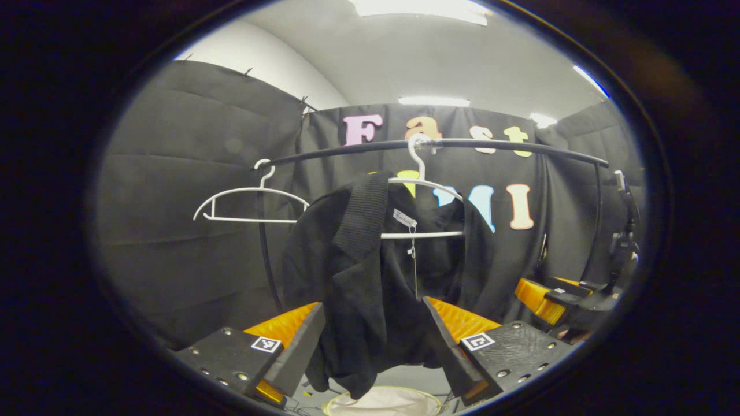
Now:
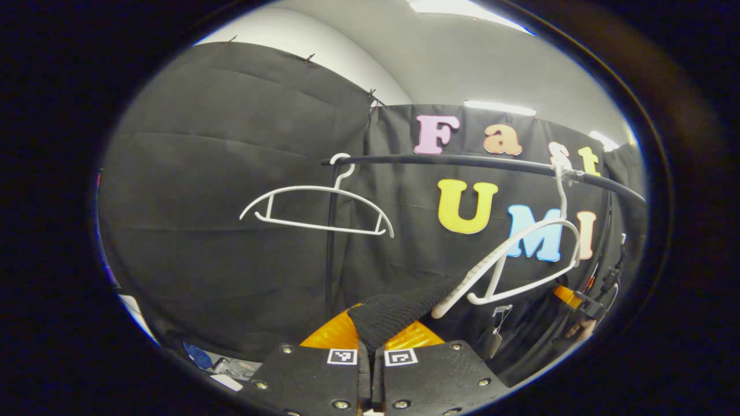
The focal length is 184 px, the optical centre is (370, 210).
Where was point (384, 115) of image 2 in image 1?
[314, 120]
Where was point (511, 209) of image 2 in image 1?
[436, 191]
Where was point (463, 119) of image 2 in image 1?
[386, 116]
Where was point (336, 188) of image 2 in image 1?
[261, 187]
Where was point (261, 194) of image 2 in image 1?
[205, 199]
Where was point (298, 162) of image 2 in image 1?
[236, 171]
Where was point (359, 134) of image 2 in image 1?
[291, 141]
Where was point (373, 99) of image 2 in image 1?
[305, 106]
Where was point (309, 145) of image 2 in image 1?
[245, 156]
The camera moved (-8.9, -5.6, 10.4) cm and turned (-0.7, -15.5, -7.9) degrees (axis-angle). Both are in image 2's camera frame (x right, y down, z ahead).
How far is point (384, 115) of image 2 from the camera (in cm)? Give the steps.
Match in image 1: (314, 120)
Lens distortion: too large to triangulate
Depth by eye ~ 118.8 cm
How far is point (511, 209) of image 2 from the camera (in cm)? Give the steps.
Match in image 1: (436, 191)
Lens distortion: too large to triangulate
Depth by eye ~ 77.3 cm
